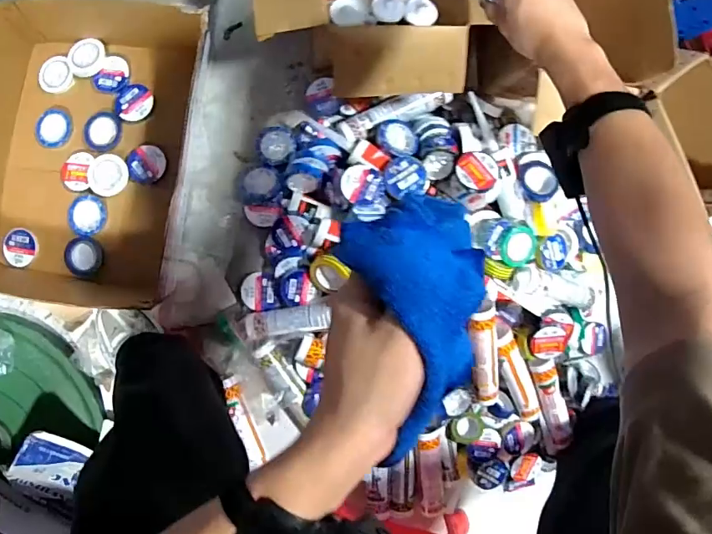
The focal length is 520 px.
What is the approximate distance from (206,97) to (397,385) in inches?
28.79

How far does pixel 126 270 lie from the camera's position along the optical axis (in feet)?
2.667

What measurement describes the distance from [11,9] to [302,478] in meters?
0.835

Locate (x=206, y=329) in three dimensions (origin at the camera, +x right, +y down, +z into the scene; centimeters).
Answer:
(-26.1, 10.9, 87.2)

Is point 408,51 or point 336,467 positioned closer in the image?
point 336,467

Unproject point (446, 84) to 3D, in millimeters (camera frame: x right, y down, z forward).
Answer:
(136, -269, 722)

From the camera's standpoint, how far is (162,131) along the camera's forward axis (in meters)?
0.822

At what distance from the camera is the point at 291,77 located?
86.3cm

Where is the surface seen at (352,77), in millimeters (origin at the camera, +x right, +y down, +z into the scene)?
(-2, -263, 684)

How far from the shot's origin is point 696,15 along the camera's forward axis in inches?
32.35

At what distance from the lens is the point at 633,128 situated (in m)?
0.326

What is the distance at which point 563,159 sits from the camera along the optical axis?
0.412 meters

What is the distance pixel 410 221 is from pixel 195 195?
2.082 ft

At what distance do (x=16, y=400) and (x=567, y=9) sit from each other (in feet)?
3.269

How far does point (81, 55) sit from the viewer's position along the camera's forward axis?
75.4 centimetres

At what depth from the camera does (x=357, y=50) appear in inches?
25.46

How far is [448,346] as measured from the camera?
28.9 centimetres

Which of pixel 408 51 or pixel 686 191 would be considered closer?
pixel 686 191

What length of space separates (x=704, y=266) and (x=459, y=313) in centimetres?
16.4

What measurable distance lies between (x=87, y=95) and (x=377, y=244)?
2.483 ft
